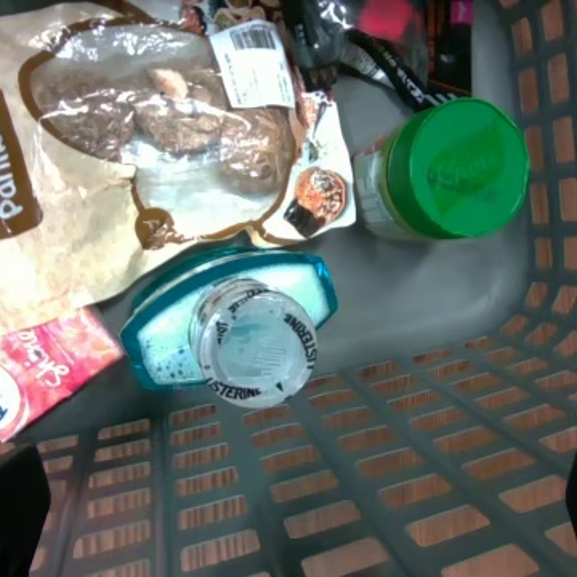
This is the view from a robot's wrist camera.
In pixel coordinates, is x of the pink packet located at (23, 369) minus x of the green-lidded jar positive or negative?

negative

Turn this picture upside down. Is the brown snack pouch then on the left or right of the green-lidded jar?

right

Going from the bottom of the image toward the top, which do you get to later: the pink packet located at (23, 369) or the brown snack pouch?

the brown snack pouch

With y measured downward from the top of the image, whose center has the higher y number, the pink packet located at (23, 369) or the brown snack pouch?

the pink packet

